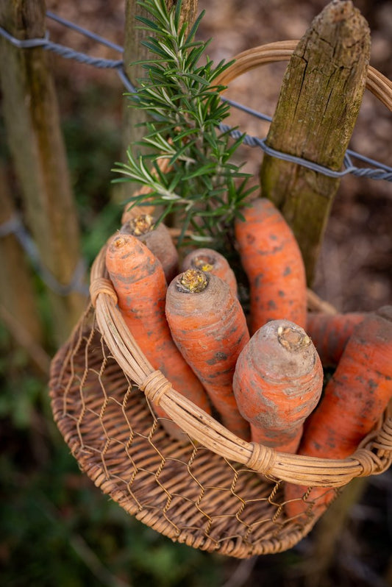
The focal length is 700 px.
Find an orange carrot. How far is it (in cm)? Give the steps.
Position in the image: (150, 316)
Endpoints: (118, 235), (182, 438)
Span in the image = sqrt((182 - 118)^2 + (438 - 235)^2) = 213 px
Real span: about 16.0 cm
Depth = focal length * real span / span in the image = 700 * 16.0 / 213 = 52.6 cm
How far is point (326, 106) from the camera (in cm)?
50.8
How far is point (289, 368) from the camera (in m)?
0.452
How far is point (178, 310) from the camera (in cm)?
48.5
